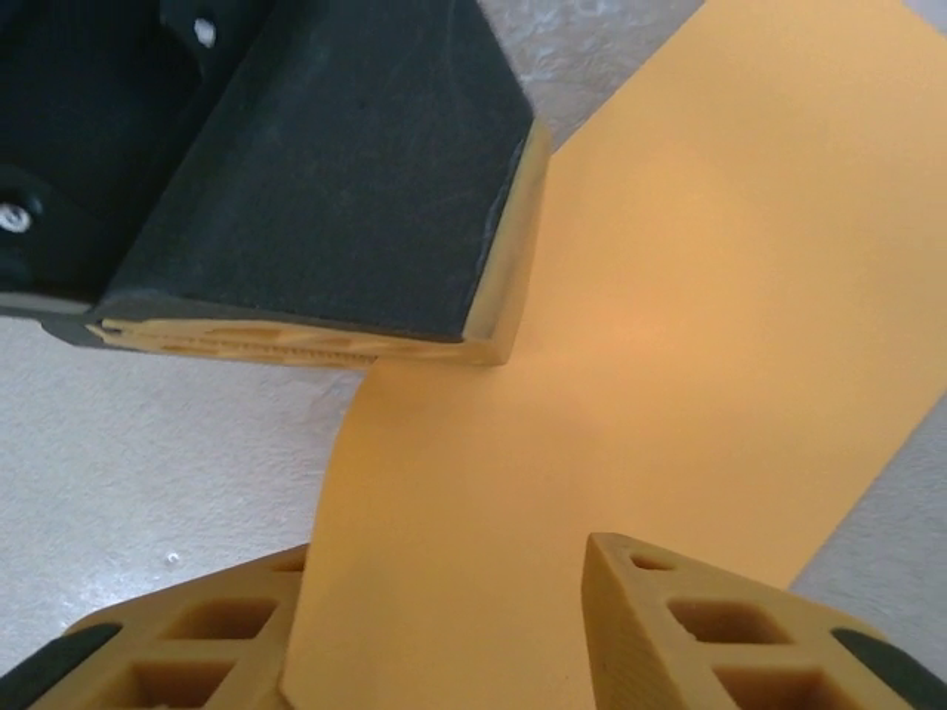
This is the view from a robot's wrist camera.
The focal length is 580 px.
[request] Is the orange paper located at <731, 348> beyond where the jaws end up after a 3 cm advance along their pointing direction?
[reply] yep
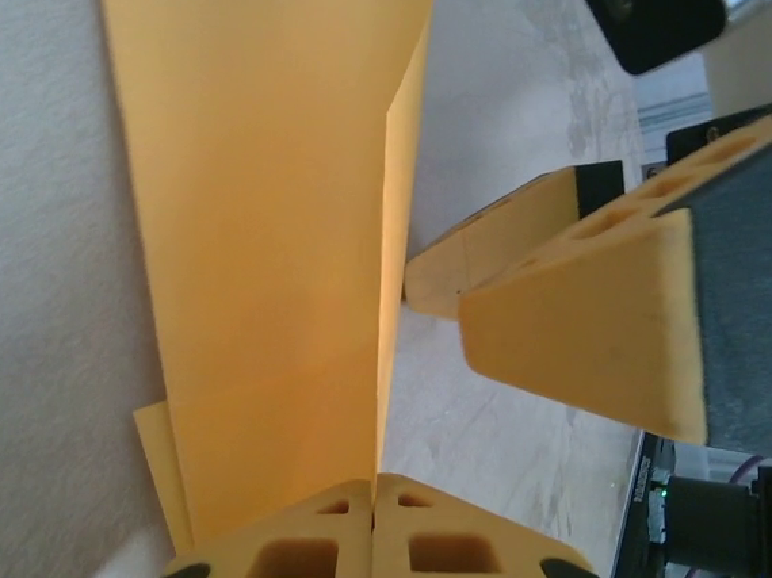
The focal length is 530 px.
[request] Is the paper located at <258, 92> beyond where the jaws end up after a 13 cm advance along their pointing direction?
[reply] nope
